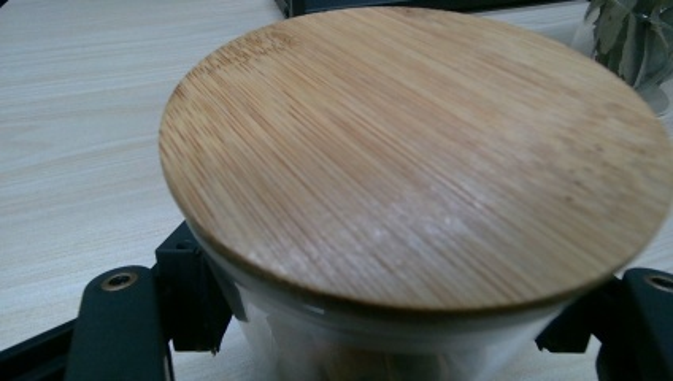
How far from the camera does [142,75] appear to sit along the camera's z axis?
0.237 metres

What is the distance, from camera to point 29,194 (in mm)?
160

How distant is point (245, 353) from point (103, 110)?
18.1cm

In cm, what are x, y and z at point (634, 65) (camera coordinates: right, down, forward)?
(16.9, -7.1, 19.4)

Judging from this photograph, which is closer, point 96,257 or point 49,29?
point 96,257

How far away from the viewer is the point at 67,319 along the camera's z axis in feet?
0.390

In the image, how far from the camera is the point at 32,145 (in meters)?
0.185

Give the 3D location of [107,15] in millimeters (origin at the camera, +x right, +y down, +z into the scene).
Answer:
(-213, -163, 316)

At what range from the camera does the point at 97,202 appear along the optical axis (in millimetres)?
157

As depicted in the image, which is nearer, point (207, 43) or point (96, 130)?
point (96, 130)

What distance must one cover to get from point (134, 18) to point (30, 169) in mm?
205

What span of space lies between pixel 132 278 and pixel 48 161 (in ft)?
0.509

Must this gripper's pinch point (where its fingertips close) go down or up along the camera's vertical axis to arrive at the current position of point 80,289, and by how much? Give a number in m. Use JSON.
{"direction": "down", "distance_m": 0.029}

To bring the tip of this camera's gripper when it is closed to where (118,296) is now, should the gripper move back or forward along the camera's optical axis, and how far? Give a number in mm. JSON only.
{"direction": "back", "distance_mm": 50}

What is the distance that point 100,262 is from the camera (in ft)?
0.441

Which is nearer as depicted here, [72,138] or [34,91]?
[72,138]

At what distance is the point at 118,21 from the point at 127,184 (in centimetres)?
22.6

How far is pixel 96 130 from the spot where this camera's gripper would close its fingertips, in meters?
0.171

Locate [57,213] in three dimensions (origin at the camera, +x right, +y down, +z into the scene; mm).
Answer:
(-124, 10, 152)

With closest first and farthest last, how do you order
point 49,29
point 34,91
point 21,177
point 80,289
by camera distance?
point 80,289 < point 21,177 < point 34,91 < point 49,29

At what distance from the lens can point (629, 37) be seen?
189 mm

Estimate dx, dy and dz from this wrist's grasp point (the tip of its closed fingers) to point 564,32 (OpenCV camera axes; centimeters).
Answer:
(18.2, -14.1, 17.4)

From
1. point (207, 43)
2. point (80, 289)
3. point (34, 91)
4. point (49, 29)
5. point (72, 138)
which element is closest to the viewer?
point (80, 289)

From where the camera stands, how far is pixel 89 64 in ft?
0.814

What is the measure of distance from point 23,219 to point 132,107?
89 mm

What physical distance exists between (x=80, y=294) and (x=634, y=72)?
0.294 metres

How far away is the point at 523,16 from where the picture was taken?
31.2cm
